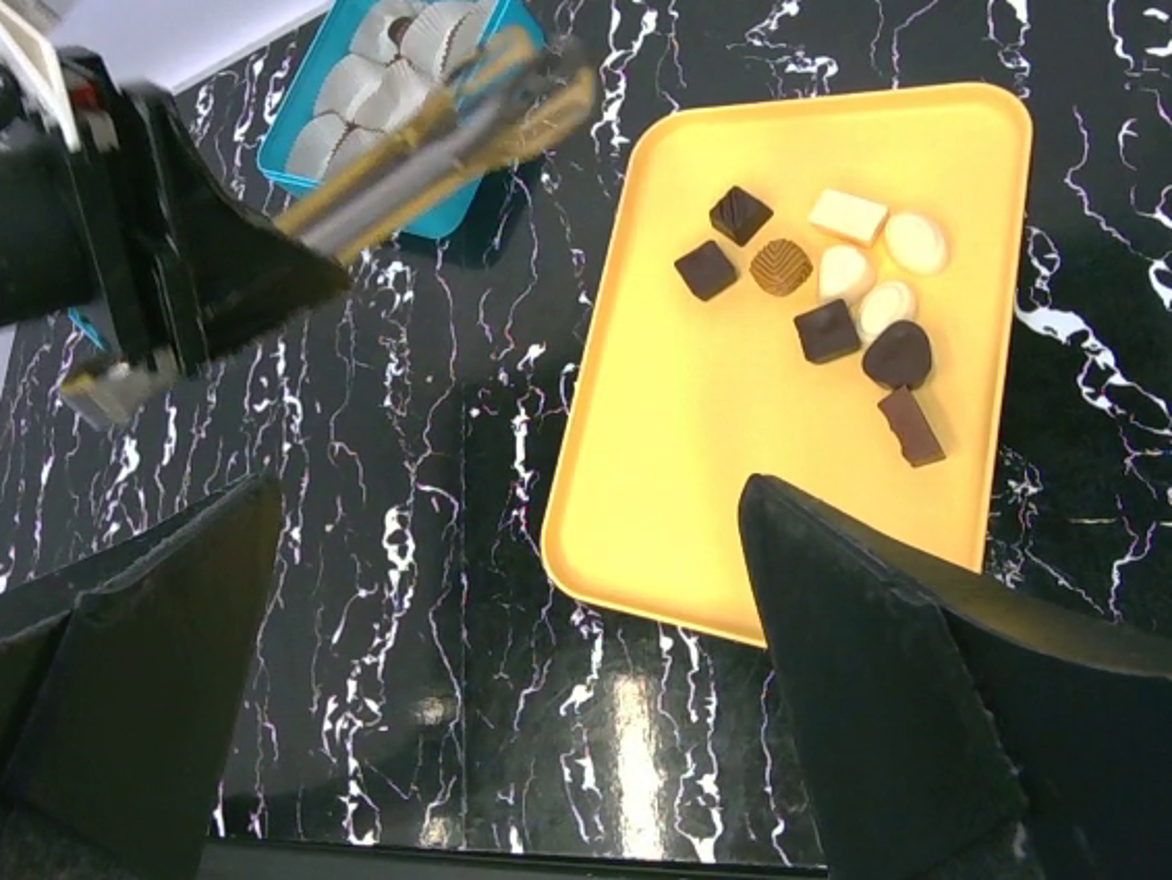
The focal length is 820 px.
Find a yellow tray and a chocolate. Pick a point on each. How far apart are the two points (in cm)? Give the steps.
Yellow tray: at (700, 397), depth ≈ 45.7 cm
Chocolate: at (828, 335), depth ≈ 41.5 cm
Gap in the image plane ≈ 6.5 cm
Depth gap = 45.7 − 41.5 = 4.2 cm
Total distance = √(gap in the image plane² + depth gap²) = √(6.5² + 4.2²) = 7.7 cm
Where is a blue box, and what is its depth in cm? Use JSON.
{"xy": [330, 44], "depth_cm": 67.8}
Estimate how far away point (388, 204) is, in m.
0.341
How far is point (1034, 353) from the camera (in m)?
0.381
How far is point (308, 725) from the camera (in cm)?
52.6
